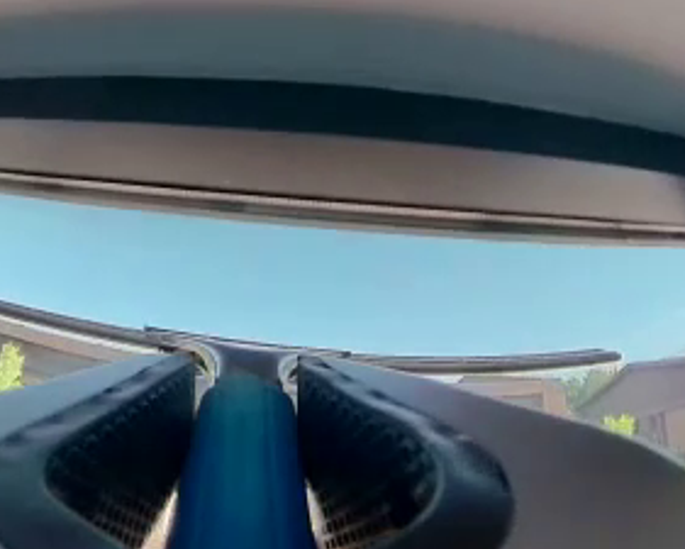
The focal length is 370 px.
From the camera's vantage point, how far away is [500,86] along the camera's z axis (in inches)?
9.85

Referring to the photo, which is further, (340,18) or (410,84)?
(410,84)

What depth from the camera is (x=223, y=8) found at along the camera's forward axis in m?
0.18

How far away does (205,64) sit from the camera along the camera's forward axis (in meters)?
0.22

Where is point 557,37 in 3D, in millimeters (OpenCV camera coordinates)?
(157, -149, 210)

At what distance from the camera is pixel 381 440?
0.08m

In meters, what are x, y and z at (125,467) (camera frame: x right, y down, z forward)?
(-0.044, 0.044, 0.069)

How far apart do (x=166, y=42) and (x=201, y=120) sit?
0.207ft

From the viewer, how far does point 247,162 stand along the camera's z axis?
0.824 ft

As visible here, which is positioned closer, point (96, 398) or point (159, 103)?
point (96, 398)

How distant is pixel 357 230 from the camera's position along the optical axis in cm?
31.2

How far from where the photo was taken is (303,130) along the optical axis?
23.0 cm

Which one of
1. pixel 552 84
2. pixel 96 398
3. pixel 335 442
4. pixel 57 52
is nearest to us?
pixel 96 398

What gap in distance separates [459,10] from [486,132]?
0.09 m

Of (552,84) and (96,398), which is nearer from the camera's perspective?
(96,398)

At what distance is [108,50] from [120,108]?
4.7cm

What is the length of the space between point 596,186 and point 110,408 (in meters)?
0.35

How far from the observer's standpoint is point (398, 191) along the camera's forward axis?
10.99 inches

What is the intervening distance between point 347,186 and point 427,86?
9.7 cm

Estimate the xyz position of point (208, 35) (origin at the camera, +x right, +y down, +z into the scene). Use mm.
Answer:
(-85, -157, 196)

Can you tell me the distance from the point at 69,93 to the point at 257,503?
30.0 centimetres

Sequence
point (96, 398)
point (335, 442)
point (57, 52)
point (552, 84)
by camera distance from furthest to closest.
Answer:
point (552, 84)
point (57, 52)
point (335, 442)
point (96, 398)

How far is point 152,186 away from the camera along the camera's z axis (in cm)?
26.7
